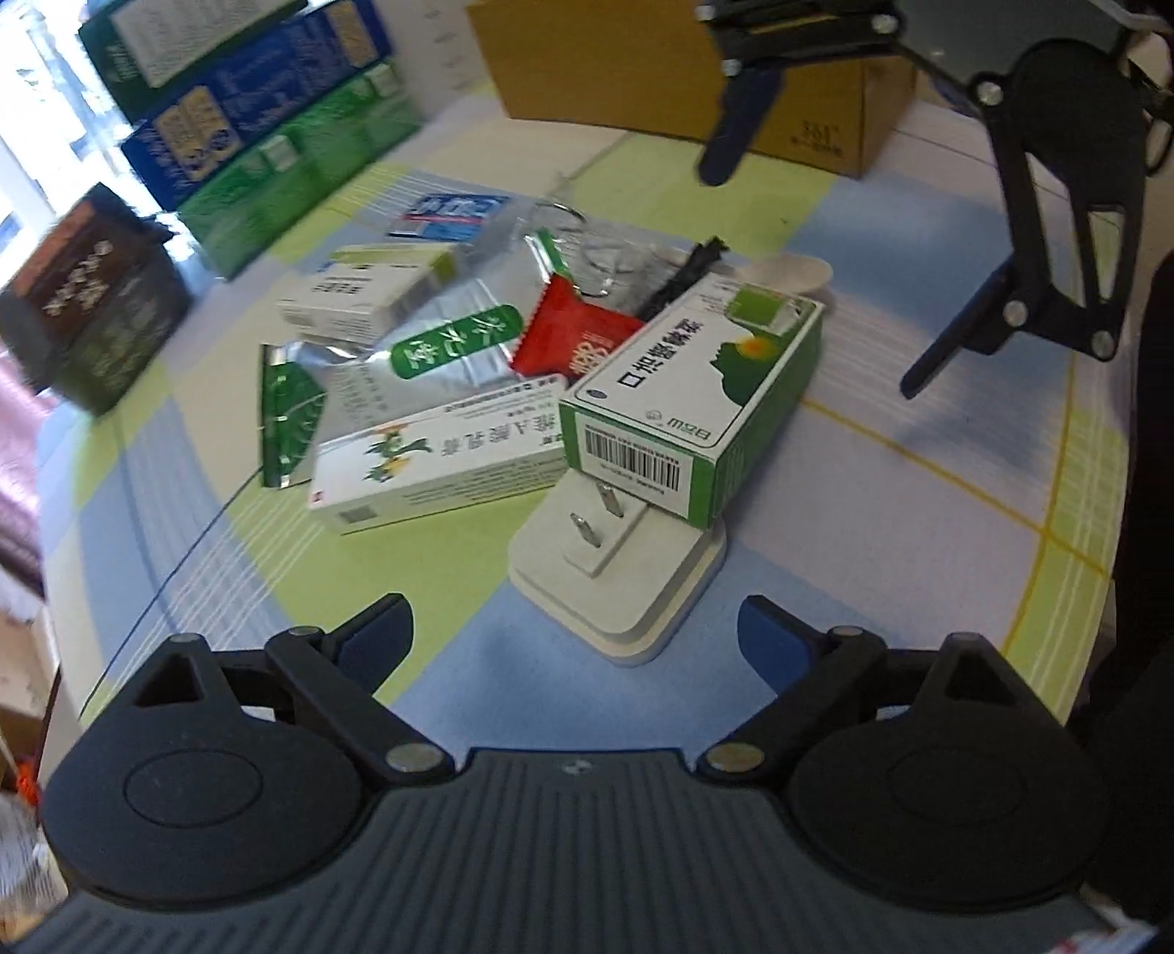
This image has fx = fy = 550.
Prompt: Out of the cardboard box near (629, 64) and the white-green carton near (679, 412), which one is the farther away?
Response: cardboard box

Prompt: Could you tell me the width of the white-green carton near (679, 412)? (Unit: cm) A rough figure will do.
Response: 6

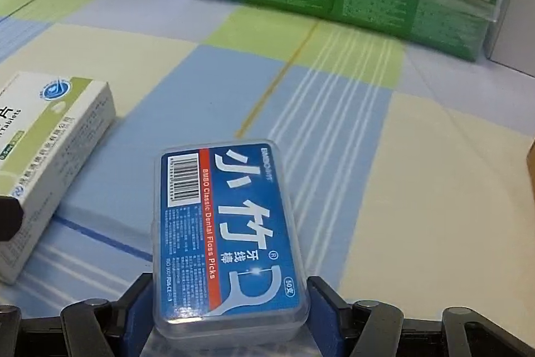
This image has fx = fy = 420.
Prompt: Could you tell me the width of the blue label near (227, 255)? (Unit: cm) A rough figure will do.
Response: 4

